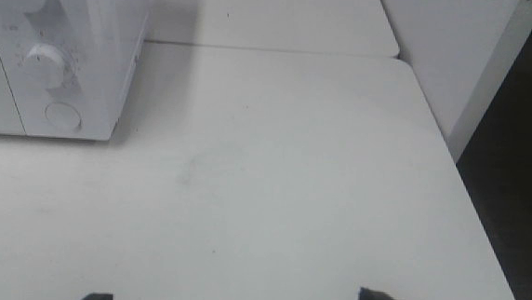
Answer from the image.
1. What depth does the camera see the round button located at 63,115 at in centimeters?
49.8
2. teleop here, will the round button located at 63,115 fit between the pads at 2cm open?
no
